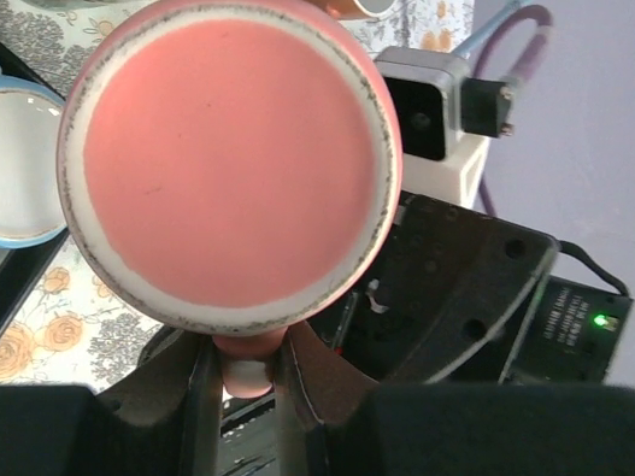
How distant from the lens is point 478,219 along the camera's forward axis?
20.9 cm

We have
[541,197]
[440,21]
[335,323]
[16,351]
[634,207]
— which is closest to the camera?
[335,323]

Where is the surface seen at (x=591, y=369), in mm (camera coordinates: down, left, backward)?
(58, -120, -243)

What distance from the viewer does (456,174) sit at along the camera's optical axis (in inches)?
9.01

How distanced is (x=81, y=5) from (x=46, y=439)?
318 mm

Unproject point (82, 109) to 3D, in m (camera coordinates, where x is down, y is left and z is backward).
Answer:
(-0.021, 0.039, -0.082)

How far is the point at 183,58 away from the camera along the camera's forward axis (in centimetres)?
8.2

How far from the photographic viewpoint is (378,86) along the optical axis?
8.9 cm

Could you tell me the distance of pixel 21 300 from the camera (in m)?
0.30

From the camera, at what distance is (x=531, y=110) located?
2.502 feet

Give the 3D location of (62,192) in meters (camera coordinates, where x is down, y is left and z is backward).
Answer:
(-0.008, 0.045, -0.086)

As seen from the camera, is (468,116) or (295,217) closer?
(295,217)

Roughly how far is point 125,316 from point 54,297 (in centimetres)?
6.0

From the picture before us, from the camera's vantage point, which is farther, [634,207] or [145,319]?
[634,207]

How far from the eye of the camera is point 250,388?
0.12 meters

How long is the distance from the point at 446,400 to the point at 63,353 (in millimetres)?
379

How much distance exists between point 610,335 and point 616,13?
1.924 ft

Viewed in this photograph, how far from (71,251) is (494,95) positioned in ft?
0.93

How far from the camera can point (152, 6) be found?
0.08m

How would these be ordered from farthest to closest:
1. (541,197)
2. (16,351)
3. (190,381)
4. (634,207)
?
1. (541,197)
2. (634,207)
3. (16,351)
4. (190,381)

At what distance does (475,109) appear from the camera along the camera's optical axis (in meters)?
0.22

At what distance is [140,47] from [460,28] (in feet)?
2.33

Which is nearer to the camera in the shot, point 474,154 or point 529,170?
point 474,154
